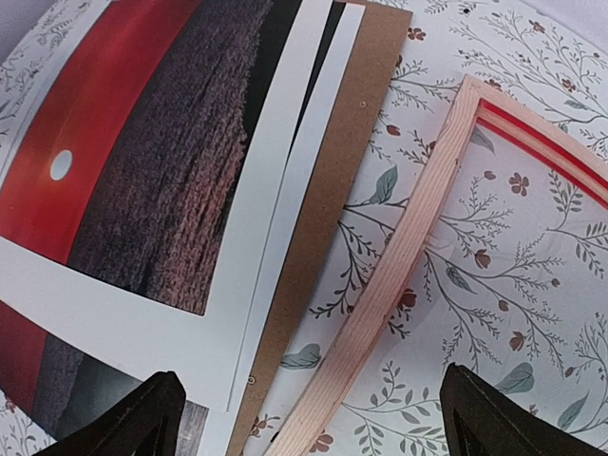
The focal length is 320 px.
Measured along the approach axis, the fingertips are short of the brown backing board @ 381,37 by 192 millimetres.
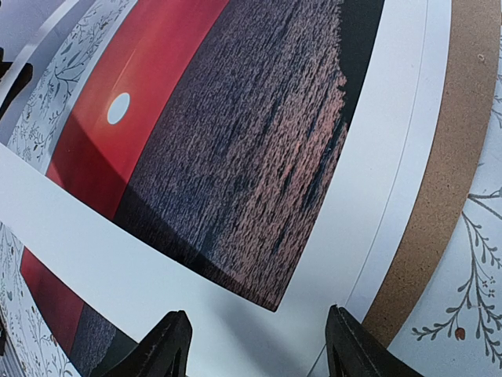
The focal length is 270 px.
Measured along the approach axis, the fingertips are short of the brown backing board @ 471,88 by 39 millimetres.
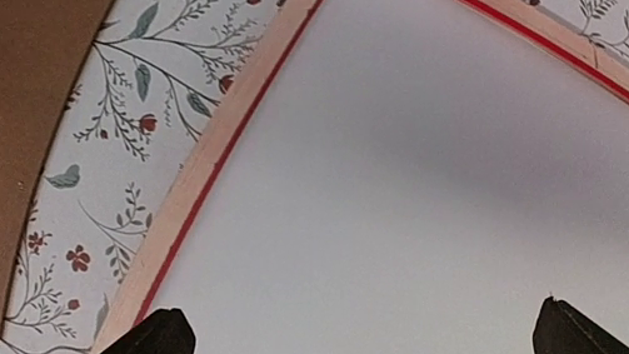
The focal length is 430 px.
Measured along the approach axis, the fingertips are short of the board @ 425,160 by 136 millimetres.
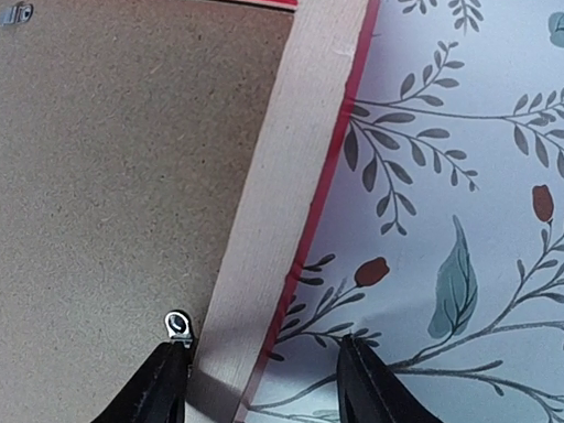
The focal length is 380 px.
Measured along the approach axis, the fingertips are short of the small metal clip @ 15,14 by 84 millimetres.
